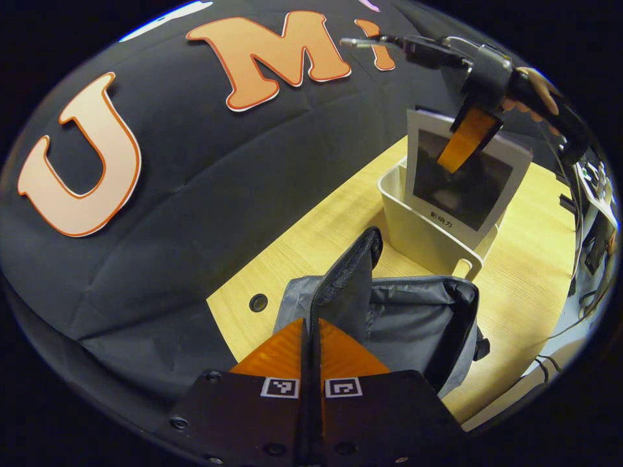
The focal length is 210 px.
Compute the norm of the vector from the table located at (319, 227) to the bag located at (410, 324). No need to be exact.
40cm
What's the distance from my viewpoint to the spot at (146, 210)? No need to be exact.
30cm
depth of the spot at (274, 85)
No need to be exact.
32cm
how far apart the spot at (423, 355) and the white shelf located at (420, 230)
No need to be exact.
25cm
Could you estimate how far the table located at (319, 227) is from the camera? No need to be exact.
62cm
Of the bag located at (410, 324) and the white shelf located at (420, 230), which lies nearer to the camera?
the bag
